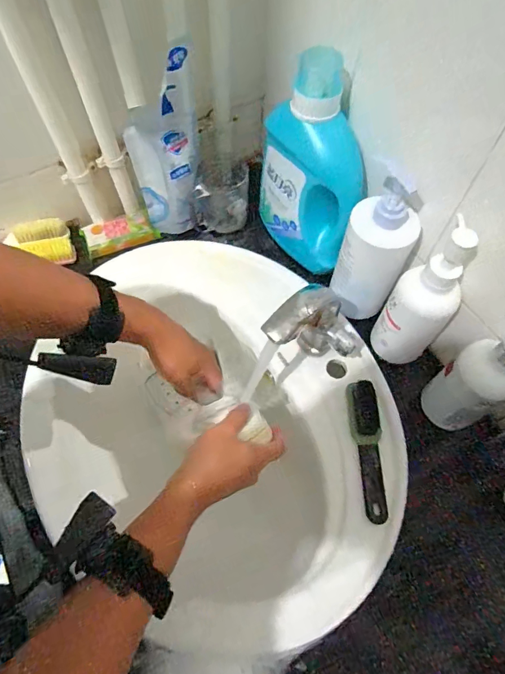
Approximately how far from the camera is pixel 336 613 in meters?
0.428

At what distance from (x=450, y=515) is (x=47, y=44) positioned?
732mm

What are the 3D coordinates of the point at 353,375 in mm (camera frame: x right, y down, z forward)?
(134, 51, 551)

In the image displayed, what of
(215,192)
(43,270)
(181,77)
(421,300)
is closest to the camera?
(43,270)

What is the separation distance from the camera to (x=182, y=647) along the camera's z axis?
421 millimetres

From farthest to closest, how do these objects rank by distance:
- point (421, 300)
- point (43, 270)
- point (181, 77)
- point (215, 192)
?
point (215, 192) → point (181, 77) → point (421, 300) → point (43, 270)

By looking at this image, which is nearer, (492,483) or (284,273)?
(492,483)

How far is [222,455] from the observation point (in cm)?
41.4

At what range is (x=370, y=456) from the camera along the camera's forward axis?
500 mm

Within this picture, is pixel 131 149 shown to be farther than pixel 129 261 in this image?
No

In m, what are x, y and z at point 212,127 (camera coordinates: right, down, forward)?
(-0.061, -0.322, 0.639)

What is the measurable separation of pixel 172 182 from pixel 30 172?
19.9cm

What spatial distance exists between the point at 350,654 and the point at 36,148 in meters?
0.725

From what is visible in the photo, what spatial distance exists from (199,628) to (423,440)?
0.340 metres

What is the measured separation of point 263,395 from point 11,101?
49.7 centimetres

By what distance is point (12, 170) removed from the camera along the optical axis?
0.573 m

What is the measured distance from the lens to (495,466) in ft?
1.603

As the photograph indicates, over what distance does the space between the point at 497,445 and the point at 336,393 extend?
0.195 meters

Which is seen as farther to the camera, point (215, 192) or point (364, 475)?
point (215, 192)

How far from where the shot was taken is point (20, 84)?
0.520 metres

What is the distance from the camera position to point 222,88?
0.629 meters

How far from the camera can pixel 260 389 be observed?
571 mm

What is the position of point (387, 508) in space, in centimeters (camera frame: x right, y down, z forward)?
(15.3, 19.4, 47.0)
